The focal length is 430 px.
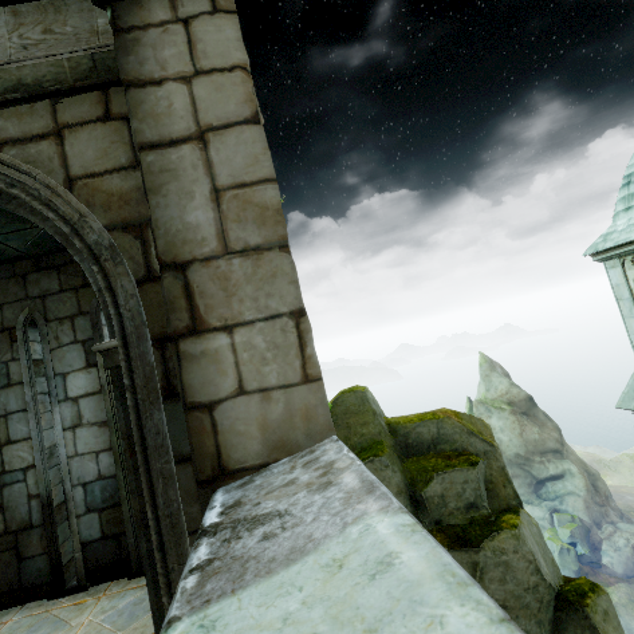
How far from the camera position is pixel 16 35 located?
2.67 m

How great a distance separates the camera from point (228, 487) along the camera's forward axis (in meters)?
2.05

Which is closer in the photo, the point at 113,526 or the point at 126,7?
the point at 126,7

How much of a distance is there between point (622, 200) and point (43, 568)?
71.2 ft

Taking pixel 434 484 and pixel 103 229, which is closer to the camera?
pixel 103 229

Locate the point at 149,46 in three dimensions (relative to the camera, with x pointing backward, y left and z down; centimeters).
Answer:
(-225, 94, -152)

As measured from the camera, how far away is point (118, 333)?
7.84 ft

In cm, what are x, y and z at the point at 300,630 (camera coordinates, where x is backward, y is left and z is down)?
(-83, 4, 58)

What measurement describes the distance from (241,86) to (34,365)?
4.97 meters

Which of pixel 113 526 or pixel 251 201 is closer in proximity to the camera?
pixel 251 201

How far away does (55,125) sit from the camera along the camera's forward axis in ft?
8.24

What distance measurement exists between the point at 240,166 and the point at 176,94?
1.80 feet

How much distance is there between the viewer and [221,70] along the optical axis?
90.5 inches

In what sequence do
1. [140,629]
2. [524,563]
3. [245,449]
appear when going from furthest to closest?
[524,563]
[140,629]
[245,449]

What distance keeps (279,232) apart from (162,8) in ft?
4.81

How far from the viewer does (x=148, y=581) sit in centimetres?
240

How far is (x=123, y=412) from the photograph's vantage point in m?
2.43

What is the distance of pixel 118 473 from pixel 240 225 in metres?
4.54

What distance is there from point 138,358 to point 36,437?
4099mm

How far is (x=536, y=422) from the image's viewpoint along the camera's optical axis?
70.5 metres

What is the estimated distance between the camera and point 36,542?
5.20m

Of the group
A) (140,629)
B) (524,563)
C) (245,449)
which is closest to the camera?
(245,449)

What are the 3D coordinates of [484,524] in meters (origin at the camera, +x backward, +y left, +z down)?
(-4.71, -1.69, 2.12)
